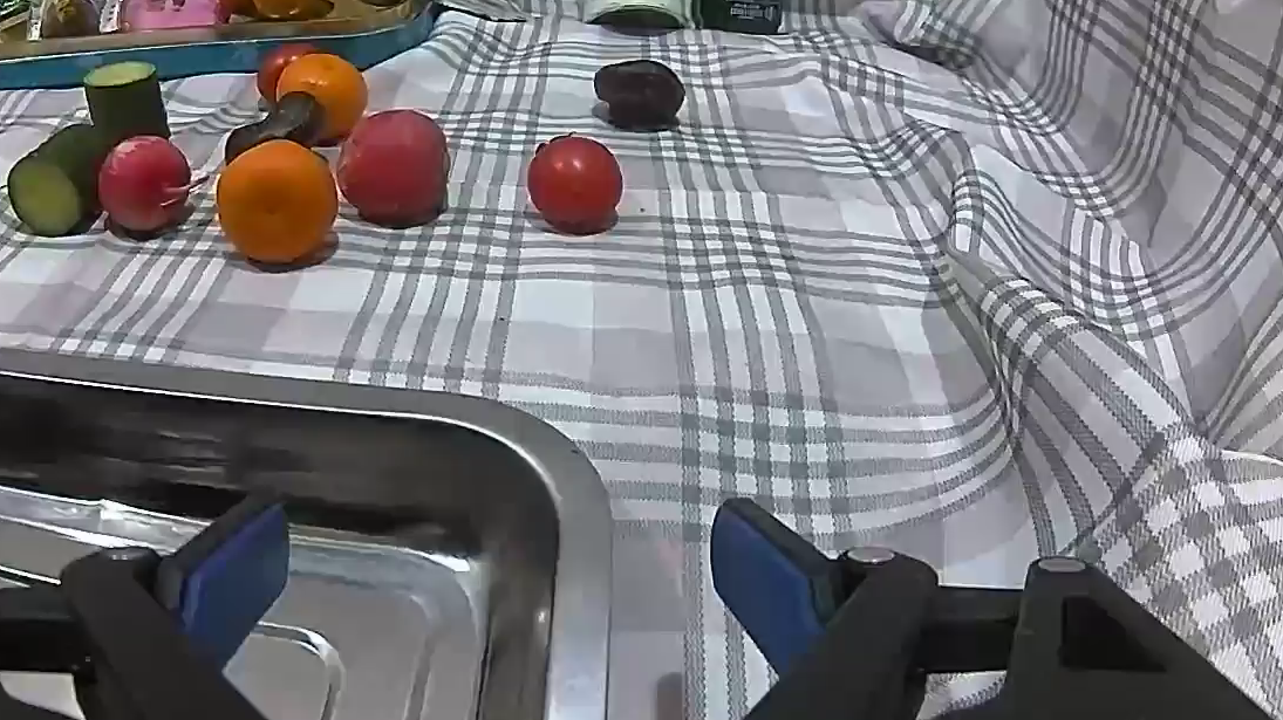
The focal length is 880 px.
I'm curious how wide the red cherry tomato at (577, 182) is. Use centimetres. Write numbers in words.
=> Three centimetres
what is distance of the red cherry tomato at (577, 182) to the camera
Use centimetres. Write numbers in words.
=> Thirty-one centimetres
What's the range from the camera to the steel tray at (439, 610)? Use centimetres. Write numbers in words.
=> Twenty-one centimetres
